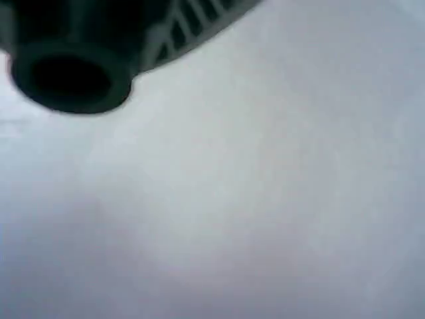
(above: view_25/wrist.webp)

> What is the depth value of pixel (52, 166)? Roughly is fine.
183 millimetres
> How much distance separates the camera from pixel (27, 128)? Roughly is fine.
172 millimetres
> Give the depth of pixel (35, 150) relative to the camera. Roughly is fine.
179 millimetres
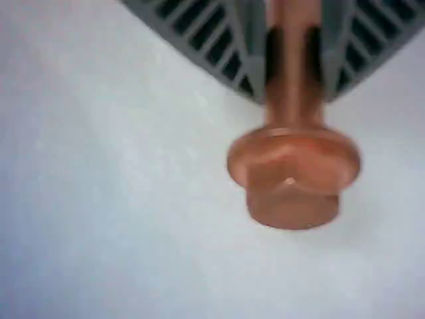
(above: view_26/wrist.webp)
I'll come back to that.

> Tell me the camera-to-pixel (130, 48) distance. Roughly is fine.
134 millimetres
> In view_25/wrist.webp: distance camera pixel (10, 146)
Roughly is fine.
178 millimetres
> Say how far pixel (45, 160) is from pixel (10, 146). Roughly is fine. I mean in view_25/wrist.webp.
21 millimetres
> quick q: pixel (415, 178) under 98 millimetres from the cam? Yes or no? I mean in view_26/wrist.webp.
no
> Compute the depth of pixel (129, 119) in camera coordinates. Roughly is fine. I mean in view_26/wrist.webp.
145 millimetres
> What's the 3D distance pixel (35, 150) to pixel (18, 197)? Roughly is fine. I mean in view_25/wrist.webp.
39 millimetres
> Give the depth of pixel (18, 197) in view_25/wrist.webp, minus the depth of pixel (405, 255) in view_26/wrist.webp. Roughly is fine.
50 millimetres
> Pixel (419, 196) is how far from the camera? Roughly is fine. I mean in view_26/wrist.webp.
133 millimetres
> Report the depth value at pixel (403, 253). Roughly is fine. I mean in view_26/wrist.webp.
144 millimetres
